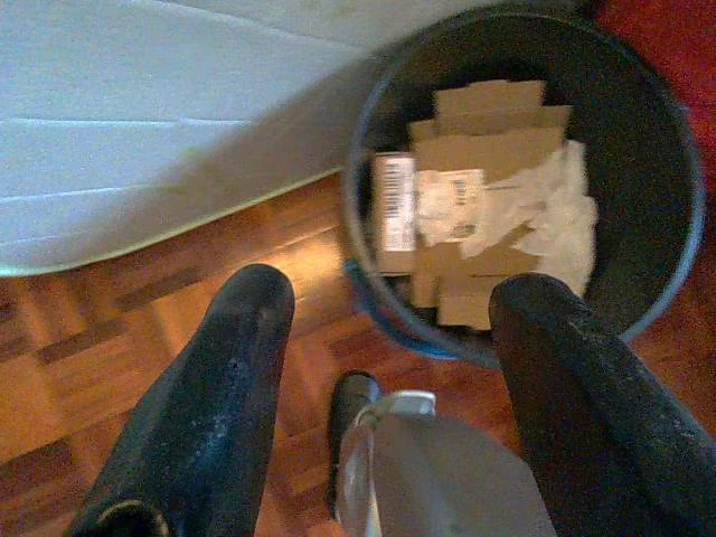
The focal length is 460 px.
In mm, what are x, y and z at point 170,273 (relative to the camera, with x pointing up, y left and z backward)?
(-5, 260, -609)

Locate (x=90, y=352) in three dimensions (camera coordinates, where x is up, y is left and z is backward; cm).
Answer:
(-11.3, 36.9, -60.7)

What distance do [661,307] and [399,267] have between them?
22.6 cm

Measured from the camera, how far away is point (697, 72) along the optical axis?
32.5cm

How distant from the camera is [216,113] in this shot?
301 millimetres

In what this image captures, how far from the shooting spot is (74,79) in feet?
0.697

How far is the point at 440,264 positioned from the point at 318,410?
284 millimetres

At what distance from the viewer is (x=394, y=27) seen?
297 mm

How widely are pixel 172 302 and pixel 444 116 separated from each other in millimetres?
425

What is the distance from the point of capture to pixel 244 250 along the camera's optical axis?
0.614m

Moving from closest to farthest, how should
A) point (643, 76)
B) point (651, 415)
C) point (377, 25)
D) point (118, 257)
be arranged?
point (651, 415) → point (377, 25) → point (643, 76) → point (118, 257)

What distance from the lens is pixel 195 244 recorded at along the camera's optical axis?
0.610m

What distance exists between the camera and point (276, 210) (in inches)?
24.30

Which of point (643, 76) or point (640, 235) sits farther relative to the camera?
point (640, 235)

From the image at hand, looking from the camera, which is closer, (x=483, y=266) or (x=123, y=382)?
(x=483, y=266)

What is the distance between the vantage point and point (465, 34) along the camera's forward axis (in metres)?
0.340

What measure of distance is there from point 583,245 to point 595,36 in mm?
186

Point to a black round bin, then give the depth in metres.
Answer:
[644,134], 0.387 metres
